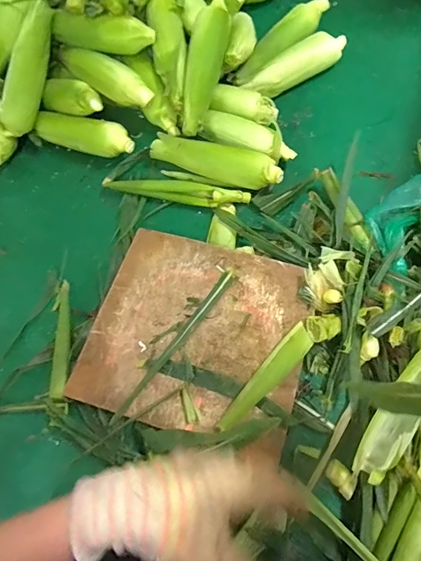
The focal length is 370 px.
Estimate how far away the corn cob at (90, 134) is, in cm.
67.8
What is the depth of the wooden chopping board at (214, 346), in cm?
52.9
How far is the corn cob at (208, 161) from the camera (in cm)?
61.4
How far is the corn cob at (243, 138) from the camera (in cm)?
63.8
